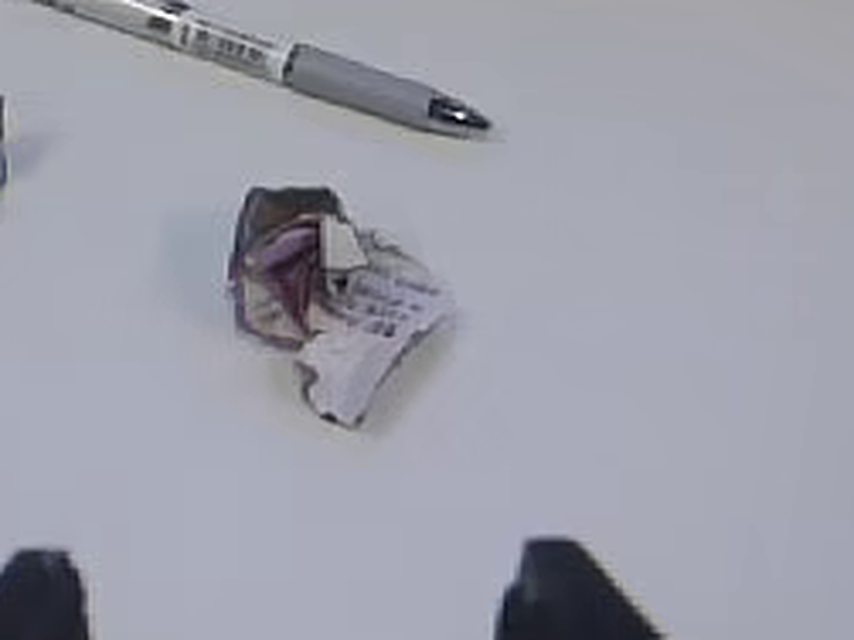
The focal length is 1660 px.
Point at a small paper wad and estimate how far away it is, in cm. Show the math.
Location: (328, 291)
Opposite edges: (240, 230), (399, 363)
Size in pixels = sqrt((399 - 240)^2 + (363 - 230)^2) = 207 px
True size ≈ 4.8 cm
Distance from the camera = focal length * true size / size in pixels = 1660 * 4.8 / 207 = 38.5 cm
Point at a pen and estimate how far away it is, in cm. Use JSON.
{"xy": [113, 1], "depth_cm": 45.5}
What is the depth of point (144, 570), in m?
0.36
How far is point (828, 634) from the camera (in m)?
0.35
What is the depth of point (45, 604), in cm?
10.5
